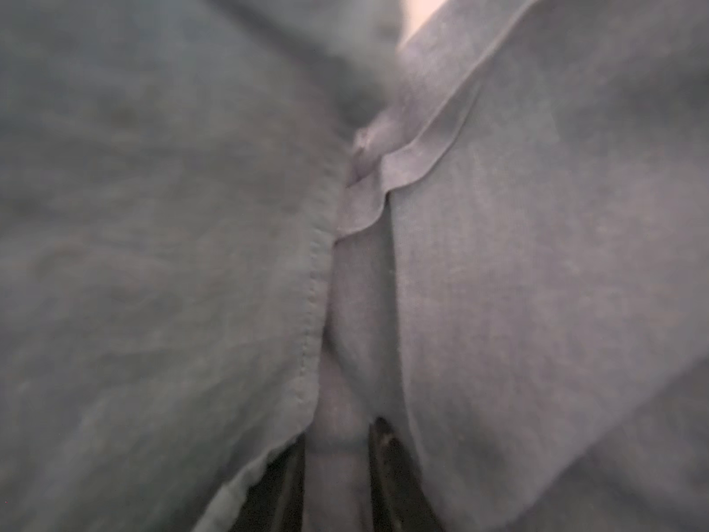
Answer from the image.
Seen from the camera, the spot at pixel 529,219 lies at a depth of 8 cm.
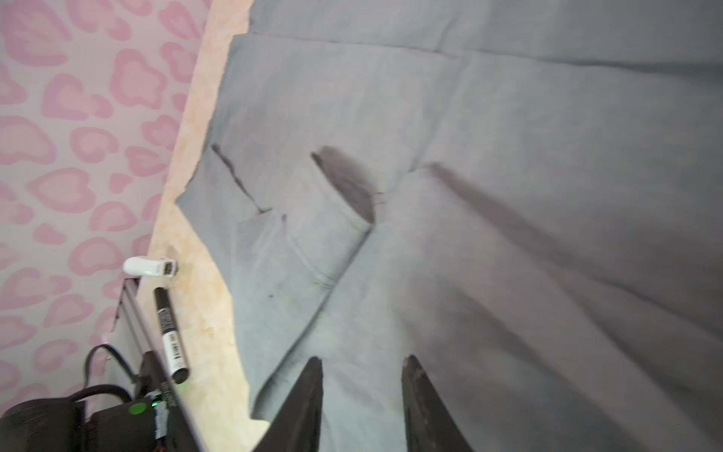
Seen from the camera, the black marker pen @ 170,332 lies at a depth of 33 cm.
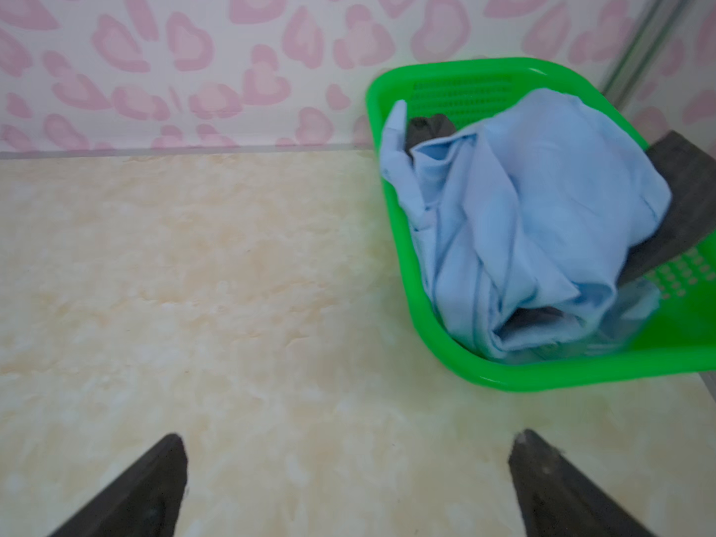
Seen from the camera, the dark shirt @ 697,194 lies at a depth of 28 cm.
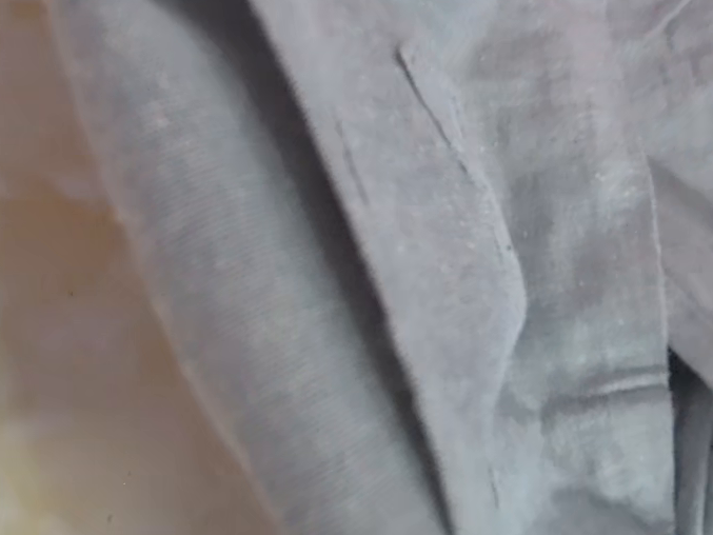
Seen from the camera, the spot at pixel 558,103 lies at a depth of 16 cm.
